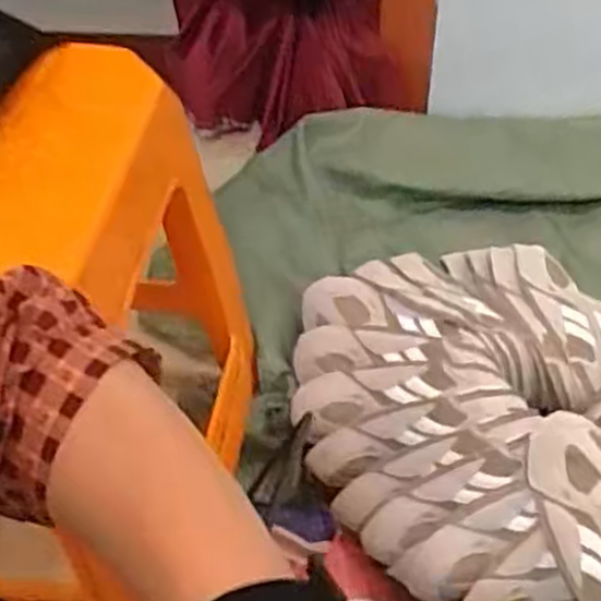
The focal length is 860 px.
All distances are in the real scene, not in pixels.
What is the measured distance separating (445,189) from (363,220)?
0.134 meters

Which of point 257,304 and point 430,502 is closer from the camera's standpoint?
point 430,502

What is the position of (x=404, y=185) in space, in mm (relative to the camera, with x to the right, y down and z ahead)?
(150, -164, 1242)

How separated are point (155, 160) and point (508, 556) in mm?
470

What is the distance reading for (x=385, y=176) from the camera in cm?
124.6

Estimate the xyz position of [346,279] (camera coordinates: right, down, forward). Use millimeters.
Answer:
(54, -23, 990)

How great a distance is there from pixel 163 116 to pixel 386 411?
1.224 feet

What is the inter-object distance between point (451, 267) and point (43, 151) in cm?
56.1

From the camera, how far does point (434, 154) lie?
4.126 feet

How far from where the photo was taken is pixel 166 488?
31.8cm

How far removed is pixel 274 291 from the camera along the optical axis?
1.068 m

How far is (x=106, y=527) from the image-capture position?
0.319 metres

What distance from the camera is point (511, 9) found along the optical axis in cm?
132.4

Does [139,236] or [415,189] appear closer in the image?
[139,236]

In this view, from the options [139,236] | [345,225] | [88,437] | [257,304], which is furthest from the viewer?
[345,225]

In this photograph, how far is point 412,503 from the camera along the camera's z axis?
0.842m

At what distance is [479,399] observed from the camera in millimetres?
848

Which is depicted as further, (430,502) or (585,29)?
(585,29)

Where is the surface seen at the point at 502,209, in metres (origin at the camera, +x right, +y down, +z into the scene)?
(0.291, -0.130, 1.228)

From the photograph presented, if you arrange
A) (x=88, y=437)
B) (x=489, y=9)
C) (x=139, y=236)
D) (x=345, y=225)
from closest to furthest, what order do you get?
(x=88, y=437) → (x=139, y=236) → (x=345, y=225) → (x=489, y=9)

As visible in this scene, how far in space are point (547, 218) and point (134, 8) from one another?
34.42 inches

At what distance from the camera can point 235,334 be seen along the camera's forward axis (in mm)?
877

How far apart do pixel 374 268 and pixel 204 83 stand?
1.337ft
